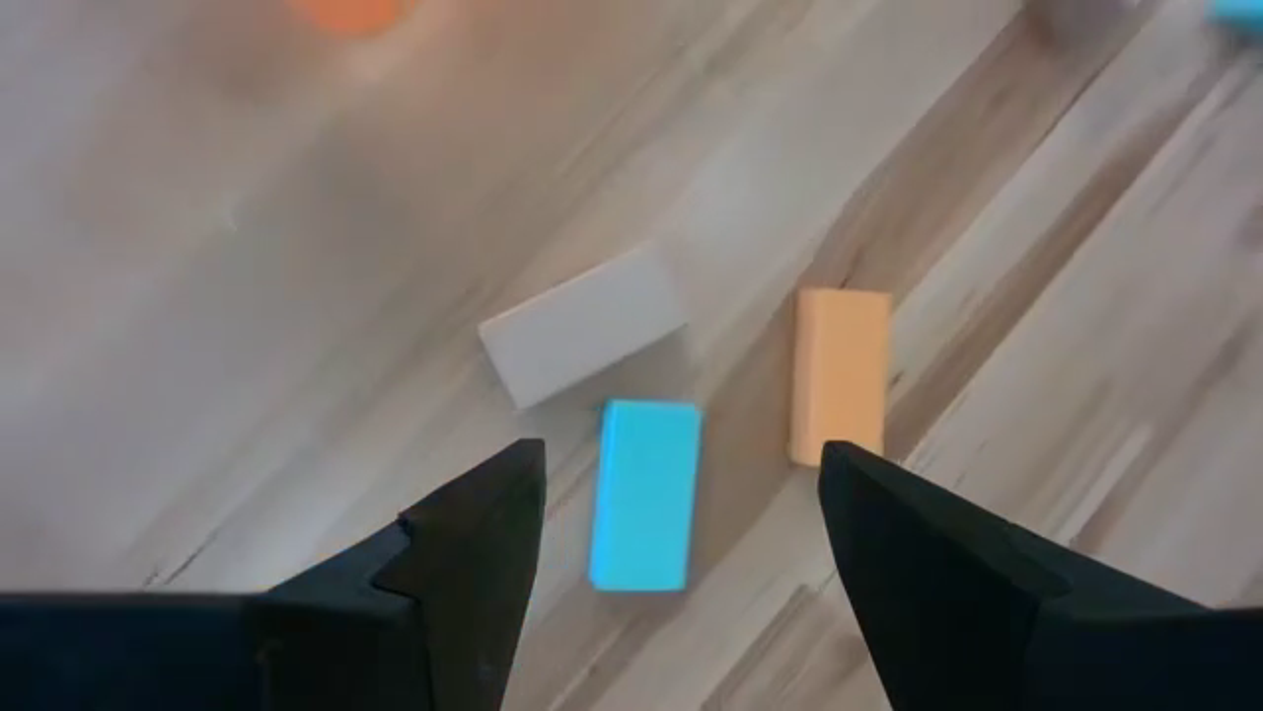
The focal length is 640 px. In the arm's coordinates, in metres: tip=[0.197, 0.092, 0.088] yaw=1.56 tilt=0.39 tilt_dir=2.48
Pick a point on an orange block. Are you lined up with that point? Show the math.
Orange block: at (843, 316)
Going straight down, the gripper lands at: (591, 408)
Gap right in the picture ~ 0.085 m
Gap up in the picture ~ 0.029 m
Picture right, in the arm's axes = (cos(yaw), sin(yaw)) = (cos(1.56), sin(1.56)) = (0.011, 1.000)
Picture up, in the arm's axes = (-sin(yaw), cos(yaw)) = (-1.000, 0.011)
Move = gap right * picture right + gap up * picture up = 0.085 * (0.011, 1.000) + 0.029 * (-1.000, 0.011) = (-0.028, 0.085) m
New position = tip + move = (0.197, 0.092) + (-0.028, 0.085) = (0.169, 0.177) m
Distance to move = sqrt((-0.028)**2 + 0.085**2) = 0.089 m
Lined up (within 0.02 m)? 0.089 >= 0.02, so no
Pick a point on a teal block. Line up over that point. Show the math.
Teal block: at (652, 431)
Going straight down, the gripper lands at: (591, 408)
Gap right in the picture ~ 0.017 m
Gap up in the picture ~ -0.007 m
Picture right, in the arm's axes = (cos(yaw), sin(yaw)) = (cos(1.56), sin(1.56)) = (0.011, 1.000)
Picture up, in the arm's axes = (-sin(yaw), cos(yaw)) = (-1.000, 0.011)
Move = gap right * picture right + gap up * picture up = 0.017 * (0.011, 1.000) + (-0.007) * (-1.000, 0.011) = (0.007, 0.017) m
New position = tip + move = (0.197, 0.092) + (0.007, 0.017) = (0.204, 0.109) m
Distance to move = sqrt(0.007**2 + 0.017**2) = 0.018 m
Already lined up (within 0.02 m)? 0.018 < 0.02, so yes
